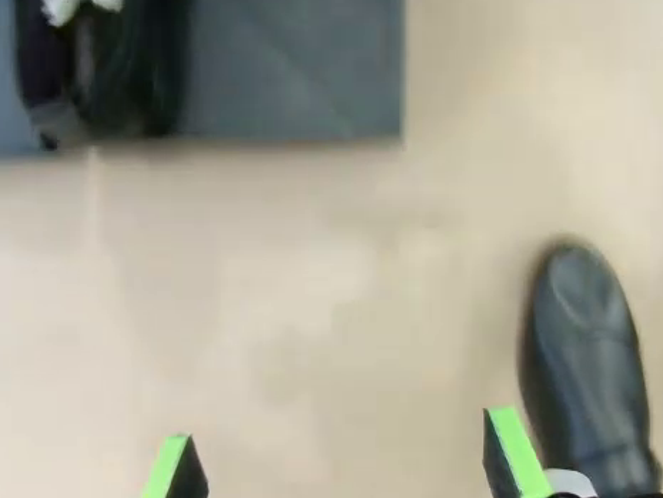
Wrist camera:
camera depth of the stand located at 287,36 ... 280 mm
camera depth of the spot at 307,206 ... 350 mm
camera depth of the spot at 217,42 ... 284 mm
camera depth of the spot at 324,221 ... 348 mm
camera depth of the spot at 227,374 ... 350 mm
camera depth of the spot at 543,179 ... 338 mm
